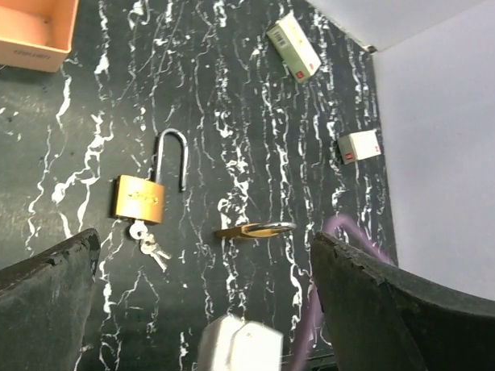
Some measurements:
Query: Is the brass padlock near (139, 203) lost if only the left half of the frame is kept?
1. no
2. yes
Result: 1. no
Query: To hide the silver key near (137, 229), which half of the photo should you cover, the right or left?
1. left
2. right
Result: 1. left
